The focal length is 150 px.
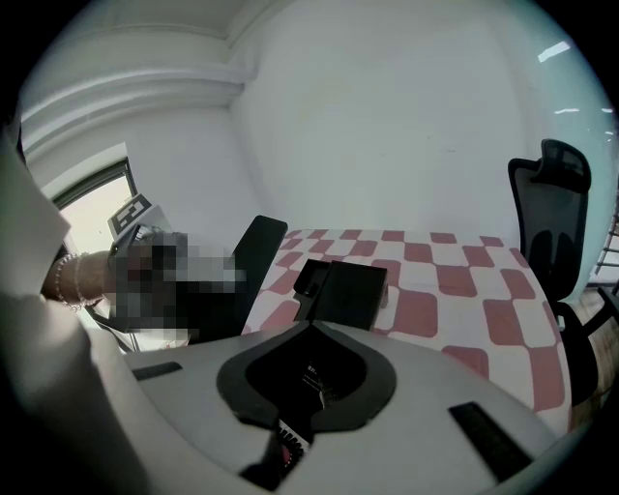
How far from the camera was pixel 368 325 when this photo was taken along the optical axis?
4.88 inches

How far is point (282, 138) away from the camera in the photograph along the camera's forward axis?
1.00 meters

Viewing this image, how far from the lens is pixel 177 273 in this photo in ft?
0.33

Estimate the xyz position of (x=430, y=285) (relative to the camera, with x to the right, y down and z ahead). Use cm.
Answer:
(21.5, 6.8, 21.5)

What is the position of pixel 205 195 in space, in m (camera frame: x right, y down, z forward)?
(-0.904, -0.449, 1.062)

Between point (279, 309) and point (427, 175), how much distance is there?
1.00m

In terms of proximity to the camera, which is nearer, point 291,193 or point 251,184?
point 291,193

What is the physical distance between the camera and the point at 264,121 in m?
0.98

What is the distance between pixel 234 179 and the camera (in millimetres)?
1270

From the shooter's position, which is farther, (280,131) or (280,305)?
(280,131)

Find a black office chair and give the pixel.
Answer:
[551, 194]

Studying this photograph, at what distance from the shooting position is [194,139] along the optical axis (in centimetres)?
89.5

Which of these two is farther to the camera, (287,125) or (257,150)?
(257,150)

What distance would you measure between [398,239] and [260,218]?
0.37 meters

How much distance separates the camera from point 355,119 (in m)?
0.70

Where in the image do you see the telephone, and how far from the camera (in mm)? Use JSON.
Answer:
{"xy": [338, 291], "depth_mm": 160}

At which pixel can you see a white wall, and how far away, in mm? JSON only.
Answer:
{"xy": [387, 127], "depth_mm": 641}

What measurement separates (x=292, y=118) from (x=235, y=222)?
1.03 m

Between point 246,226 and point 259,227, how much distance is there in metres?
1.40

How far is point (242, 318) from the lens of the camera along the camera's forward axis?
0.12 metres
